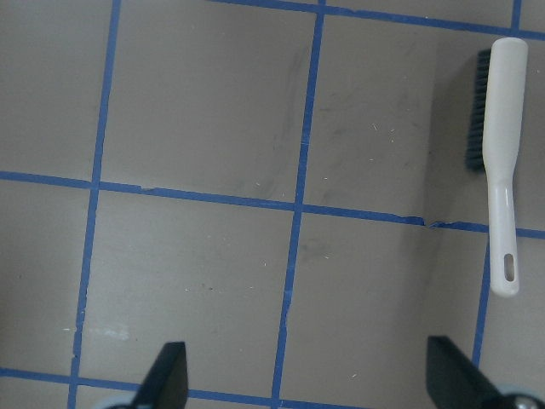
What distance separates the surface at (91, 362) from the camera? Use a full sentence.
The depth of the surface at (91, 362) is 478 millimeters.

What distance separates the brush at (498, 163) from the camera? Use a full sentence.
The depth of the brush at (498, 163) is 422 millimeters.

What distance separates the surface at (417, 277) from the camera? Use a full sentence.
The depth of the surface at (417, 277) is 478 millimeters.

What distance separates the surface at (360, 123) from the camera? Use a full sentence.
The depth of the surface at (360, 123) is 473 millimeters.

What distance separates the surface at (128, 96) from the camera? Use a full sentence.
The depth of the surface at (128, 96) is 470 millimeters.

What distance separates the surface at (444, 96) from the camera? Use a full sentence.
The depth of the surface at (444, 96) is 472 millimeters.

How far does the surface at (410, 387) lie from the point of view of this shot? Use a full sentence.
The range from the camera to the surface at (410, 387) is 481 millimeters.

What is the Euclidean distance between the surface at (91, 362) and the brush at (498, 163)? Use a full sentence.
A straight line from the surface at (91, 362) to the brush at (498, 163) would be 521 millimeters long.

